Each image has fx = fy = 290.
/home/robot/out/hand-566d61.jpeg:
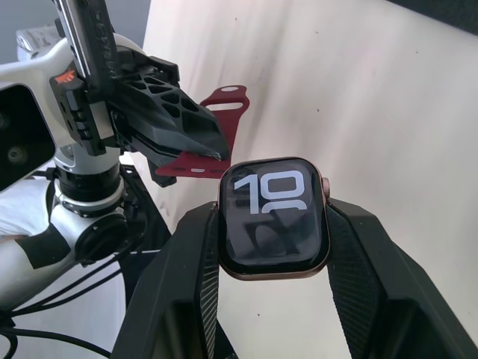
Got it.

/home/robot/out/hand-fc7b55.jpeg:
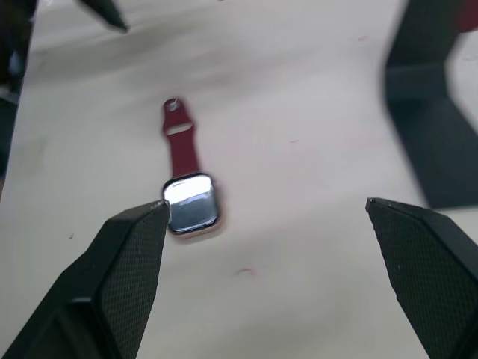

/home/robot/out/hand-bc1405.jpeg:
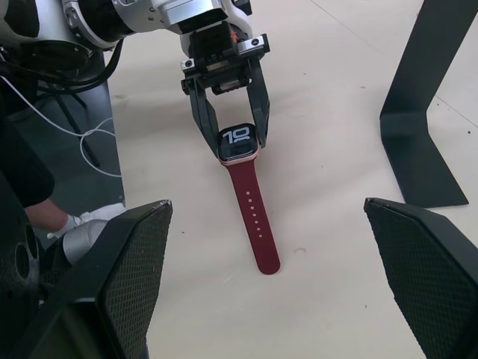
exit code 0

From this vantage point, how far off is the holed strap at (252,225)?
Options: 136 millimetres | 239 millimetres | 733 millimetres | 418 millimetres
239 millimetres
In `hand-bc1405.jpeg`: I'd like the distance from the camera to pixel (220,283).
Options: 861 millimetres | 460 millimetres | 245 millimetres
245 millimetres
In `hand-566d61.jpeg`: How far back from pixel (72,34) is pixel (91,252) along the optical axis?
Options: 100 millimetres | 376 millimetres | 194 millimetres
194 millimetres
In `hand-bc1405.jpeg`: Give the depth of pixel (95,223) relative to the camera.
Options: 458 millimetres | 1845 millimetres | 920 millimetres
458 millimetres
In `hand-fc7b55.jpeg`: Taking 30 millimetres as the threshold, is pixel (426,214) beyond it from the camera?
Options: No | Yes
Yes
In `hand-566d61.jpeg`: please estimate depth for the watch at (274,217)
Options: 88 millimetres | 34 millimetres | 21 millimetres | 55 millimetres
88 millimetres
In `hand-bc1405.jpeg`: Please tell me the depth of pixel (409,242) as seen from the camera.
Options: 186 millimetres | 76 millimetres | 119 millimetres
76 millimetres
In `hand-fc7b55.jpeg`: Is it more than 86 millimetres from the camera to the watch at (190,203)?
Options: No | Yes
Yes
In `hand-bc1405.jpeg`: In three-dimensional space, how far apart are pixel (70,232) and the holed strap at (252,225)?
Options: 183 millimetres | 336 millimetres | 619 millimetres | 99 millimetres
336 millimetres
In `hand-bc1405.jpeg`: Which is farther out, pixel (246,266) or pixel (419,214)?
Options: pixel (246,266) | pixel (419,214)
pixel (246,266)
